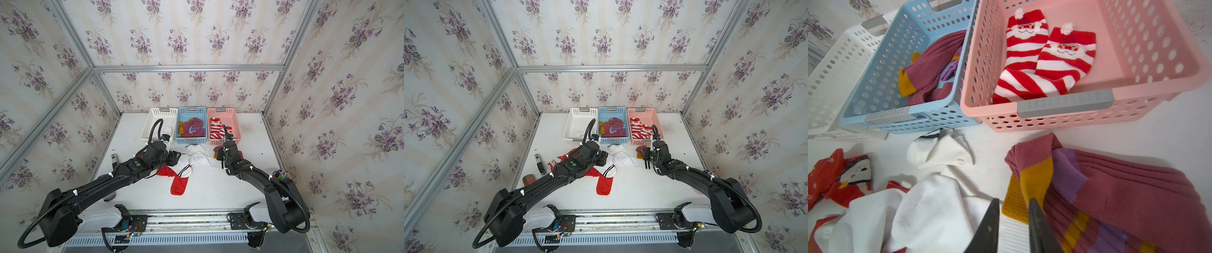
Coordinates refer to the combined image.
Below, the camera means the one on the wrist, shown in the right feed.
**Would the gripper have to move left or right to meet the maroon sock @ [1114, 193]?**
Right

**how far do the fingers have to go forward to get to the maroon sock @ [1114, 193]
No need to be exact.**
0.03 meters

